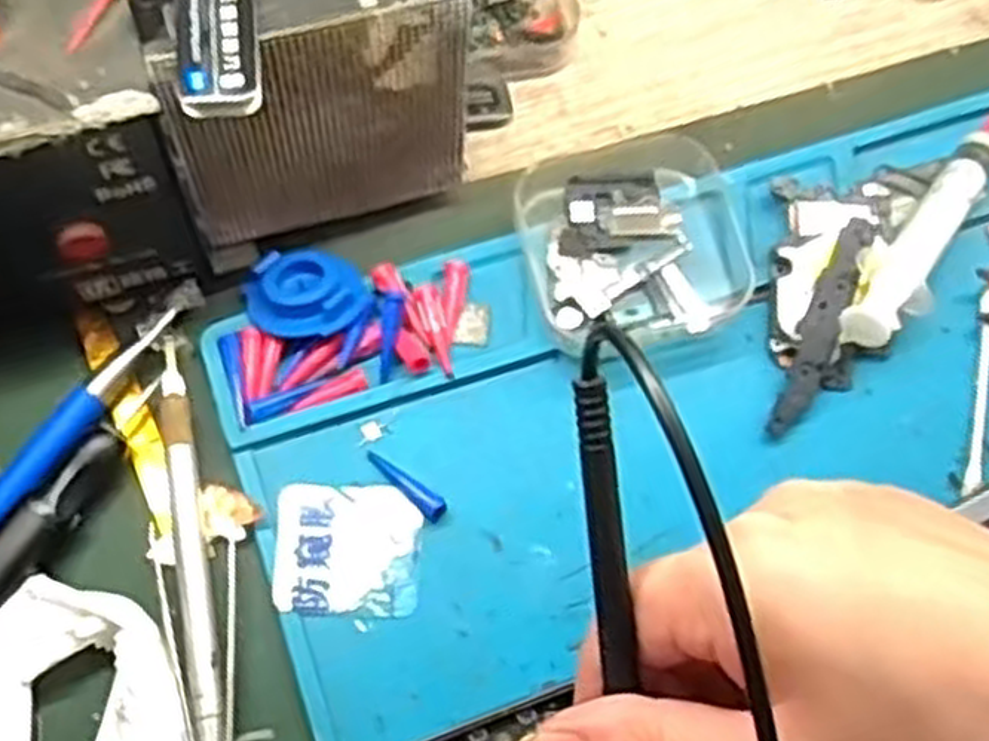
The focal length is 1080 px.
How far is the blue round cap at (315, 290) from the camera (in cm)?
31.7
